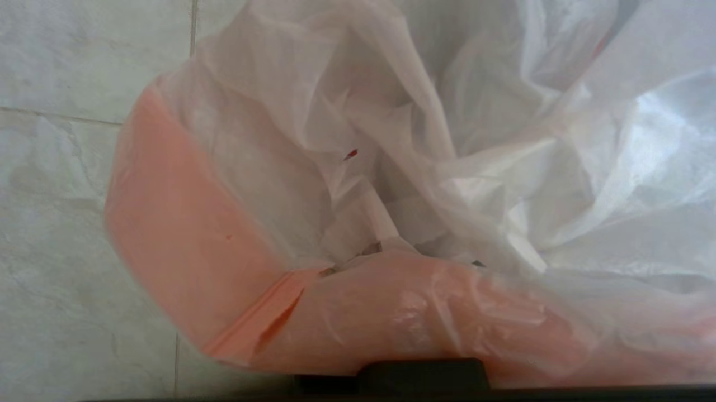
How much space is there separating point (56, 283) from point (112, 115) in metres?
0.195

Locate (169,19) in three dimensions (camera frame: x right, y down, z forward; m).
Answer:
(-0.145, -0.144, 0.278)

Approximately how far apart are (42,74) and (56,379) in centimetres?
36.2

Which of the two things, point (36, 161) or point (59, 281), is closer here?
point (36, 161)

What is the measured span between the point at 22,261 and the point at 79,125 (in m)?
0.157

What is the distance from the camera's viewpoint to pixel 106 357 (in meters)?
0.429

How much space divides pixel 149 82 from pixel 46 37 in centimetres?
6.9

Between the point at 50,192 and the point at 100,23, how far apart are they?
0.157m

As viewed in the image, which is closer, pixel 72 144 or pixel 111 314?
pixel 72 144

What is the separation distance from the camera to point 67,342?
1.324 ft

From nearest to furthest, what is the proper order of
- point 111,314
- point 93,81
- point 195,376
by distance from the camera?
point 93,81, point 111,314, point 195,376

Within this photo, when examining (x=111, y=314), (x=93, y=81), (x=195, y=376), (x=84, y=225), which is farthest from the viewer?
(x=195, y=376)

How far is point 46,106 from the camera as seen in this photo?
0.936 ft

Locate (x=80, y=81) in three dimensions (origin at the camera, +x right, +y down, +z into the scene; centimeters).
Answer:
(-21.8, -9.7, 28.3)

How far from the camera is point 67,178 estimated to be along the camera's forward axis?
317 millimetres

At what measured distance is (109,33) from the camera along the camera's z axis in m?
0.273

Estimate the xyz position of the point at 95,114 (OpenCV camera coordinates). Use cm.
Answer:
(-21.6, -7.5, 29.7)

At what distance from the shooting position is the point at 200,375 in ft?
1.609

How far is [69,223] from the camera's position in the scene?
338 mm

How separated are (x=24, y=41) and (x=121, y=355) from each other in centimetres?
35.1

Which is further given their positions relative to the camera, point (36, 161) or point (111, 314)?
point (111, 314)

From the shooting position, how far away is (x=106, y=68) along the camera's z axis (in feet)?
0.930

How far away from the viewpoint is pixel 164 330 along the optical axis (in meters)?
0.434
